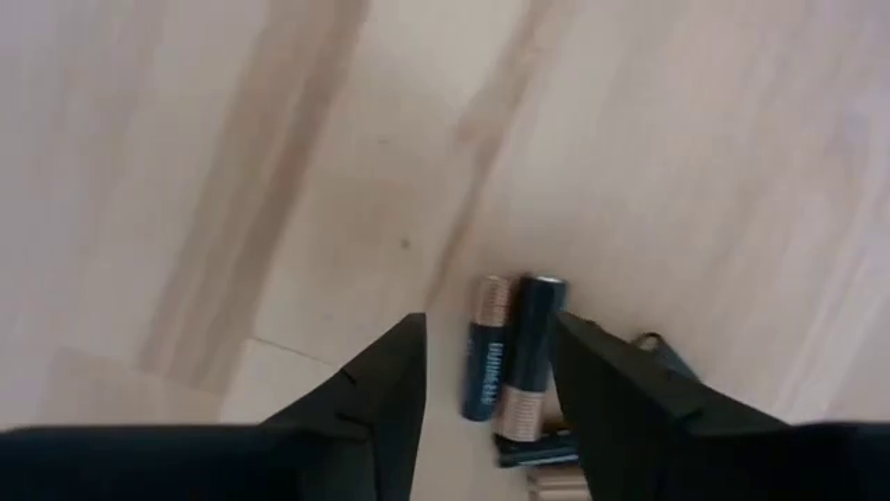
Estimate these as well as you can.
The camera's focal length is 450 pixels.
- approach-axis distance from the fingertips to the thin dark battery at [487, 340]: 1.8 centimetres.
